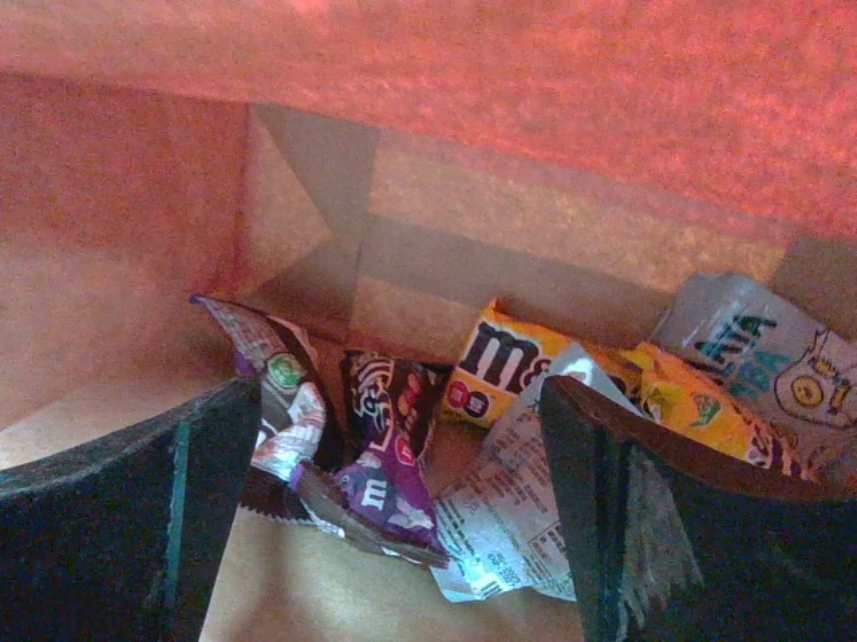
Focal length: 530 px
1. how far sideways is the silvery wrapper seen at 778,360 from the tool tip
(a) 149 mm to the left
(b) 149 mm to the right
(b)
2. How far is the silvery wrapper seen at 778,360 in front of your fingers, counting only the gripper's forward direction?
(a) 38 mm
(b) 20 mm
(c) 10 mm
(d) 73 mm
(a)
